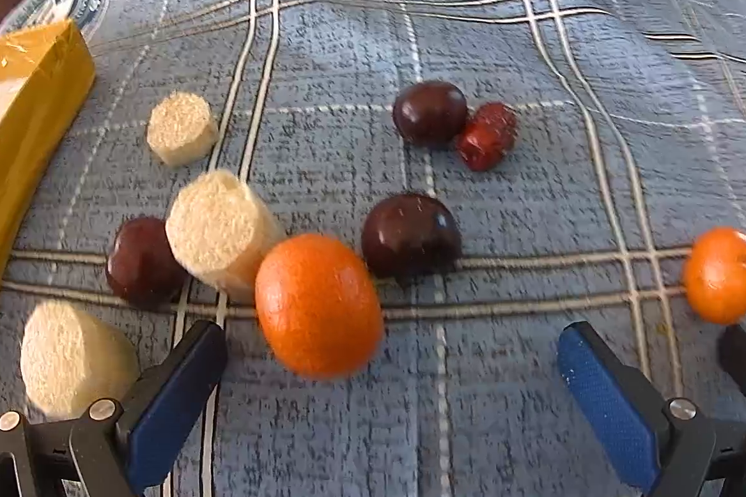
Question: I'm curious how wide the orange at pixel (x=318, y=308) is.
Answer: 2.8 cm

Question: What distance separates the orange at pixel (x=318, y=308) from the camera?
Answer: 8.4 cm

